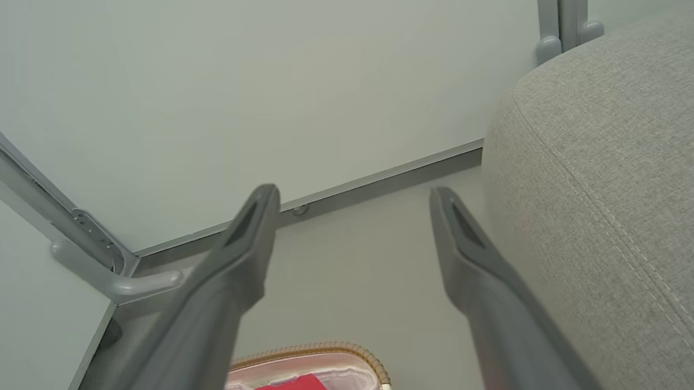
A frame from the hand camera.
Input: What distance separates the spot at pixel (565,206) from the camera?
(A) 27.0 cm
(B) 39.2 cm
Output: (A) 27.0 cm
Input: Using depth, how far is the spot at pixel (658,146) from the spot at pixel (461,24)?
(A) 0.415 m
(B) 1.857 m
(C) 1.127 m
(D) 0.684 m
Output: (A) 0.415 m
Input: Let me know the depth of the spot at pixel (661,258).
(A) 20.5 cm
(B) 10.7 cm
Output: (A) 20.5 cm
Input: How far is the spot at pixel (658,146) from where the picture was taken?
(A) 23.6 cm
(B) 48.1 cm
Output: (A) 23.6 cm
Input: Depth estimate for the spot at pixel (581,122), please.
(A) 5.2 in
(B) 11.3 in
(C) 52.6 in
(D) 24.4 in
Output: (B) 11.3 in
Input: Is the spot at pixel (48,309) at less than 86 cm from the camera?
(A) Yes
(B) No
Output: (A) Yes
